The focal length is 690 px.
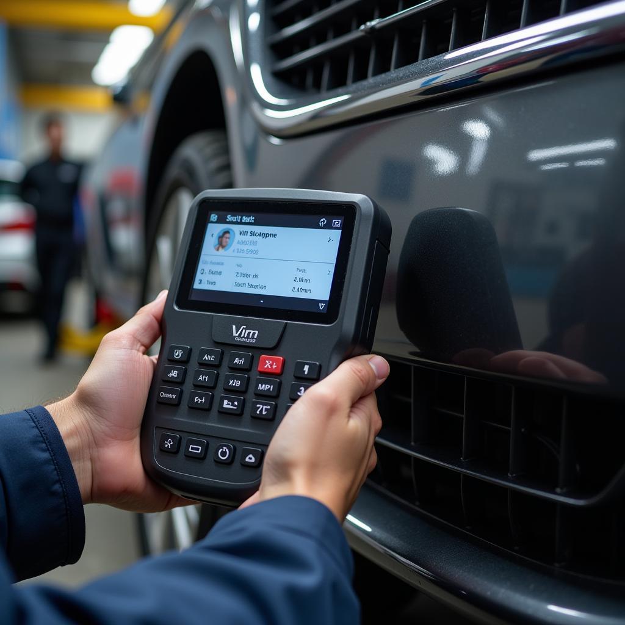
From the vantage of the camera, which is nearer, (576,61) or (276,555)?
(276,555)

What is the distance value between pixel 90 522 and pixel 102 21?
8879 mm

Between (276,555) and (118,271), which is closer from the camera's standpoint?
(276,555)

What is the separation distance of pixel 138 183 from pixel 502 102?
1282 mm

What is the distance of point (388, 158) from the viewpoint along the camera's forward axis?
2.44 ft

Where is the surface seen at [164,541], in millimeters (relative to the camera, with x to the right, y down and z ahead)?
(-271, 420, 1257)

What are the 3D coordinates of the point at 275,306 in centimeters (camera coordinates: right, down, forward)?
(-4, -1, 74)

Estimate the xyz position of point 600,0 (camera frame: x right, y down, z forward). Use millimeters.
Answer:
(246, -266, 586)

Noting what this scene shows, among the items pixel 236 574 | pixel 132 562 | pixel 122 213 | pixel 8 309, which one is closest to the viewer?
pixel 236 574

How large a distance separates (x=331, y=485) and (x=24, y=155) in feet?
51.5

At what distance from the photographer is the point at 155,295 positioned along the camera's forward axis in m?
1.45

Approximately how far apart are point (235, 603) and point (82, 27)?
33.1 ft

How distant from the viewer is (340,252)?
70cm

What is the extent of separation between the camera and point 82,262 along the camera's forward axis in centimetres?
802

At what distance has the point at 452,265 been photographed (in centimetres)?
66

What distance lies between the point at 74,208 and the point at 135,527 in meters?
2.93

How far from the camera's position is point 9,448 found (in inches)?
28.0

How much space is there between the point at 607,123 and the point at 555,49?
8 centimetres

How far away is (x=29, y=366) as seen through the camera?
3484 millimetres

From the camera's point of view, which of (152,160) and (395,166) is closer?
(395,166)

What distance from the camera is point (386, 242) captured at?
0.71 m

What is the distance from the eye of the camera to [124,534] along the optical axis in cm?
164

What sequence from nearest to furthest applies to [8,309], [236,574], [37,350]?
1. [236,574]
2. [37,350]
3. [8,309]
